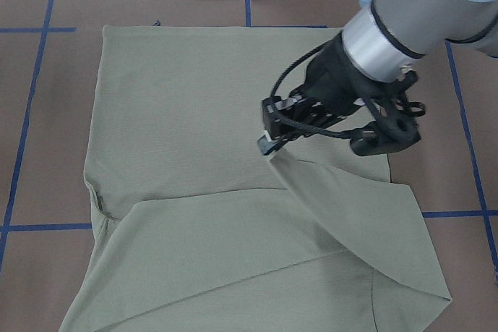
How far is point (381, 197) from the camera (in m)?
0.836
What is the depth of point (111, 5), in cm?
100.8
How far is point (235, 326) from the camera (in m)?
0.760
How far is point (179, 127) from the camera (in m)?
0.898
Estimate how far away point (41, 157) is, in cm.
86.1
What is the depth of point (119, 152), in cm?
87.5
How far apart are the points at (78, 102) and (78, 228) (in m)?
0.241
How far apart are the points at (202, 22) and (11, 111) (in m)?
0.390
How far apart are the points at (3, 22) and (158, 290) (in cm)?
62.0
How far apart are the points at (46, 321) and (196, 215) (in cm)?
27.1
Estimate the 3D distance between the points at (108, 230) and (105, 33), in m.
0.395
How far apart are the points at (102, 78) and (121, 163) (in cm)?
17.6
